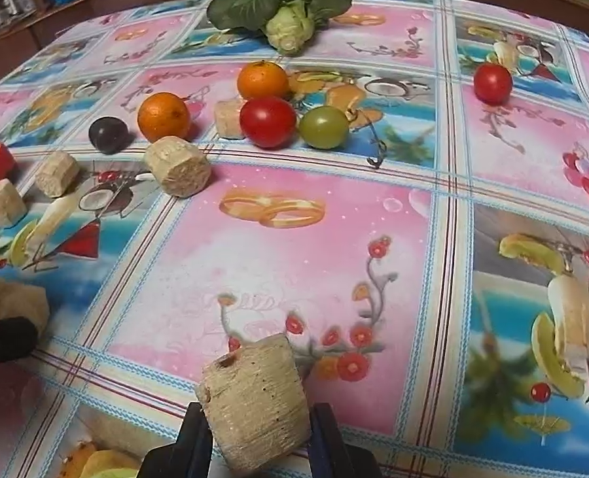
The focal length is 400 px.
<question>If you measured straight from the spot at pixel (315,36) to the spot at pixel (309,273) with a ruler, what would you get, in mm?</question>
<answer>The spot at pixel (315,36) and the spot at pixel (309,273) sit about 287 millimeters from each other.</answer>
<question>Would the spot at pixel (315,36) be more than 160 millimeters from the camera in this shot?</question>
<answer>yep</answer>
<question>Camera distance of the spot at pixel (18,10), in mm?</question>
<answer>The spot at pixel (18,10) is at a depth of 1203 millimeters.</answer>
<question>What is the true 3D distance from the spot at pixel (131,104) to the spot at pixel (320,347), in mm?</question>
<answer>Going straight from the spot at pixel (131,104) to the spot at pixel (320,347) covers 260 millimeters.</answer>
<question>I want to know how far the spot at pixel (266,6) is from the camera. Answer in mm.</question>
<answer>In this image, the depth of the spot at pixel (266,6) is roughly 310 millimeters.</answer>
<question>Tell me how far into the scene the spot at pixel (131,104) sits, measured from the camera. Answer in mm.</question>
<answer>The image puts the spot at pixel (131,104) at a depth of 301 millimeters.</answer>
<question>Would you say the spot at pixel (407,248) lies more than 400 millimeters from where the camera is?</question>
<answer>nope</answer>
